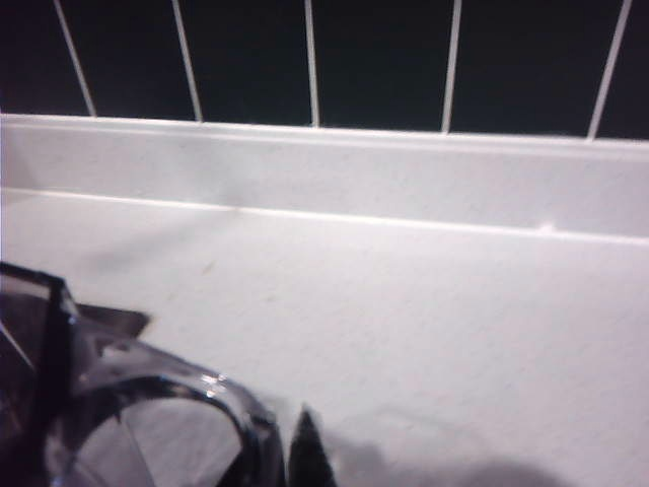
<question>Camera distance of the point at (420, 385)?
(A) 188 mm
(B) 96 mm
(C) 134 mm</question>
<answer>A</answer>
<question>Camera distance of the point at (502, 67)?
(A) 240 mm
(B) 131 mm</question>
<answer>A</answer>
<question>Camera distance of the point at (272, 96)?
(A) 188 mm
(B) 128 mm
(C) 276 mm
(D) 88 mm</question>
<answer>C</answer>
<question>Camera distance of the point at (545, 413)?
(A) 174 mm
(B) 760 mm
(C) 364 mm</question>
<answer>A</answer>
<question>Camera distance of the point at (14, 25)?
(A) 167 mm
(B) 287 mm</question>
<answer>B</answer>
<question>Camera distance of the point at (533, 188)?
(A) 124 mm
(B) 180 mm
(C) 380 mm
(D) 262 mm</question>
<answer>D</answer>
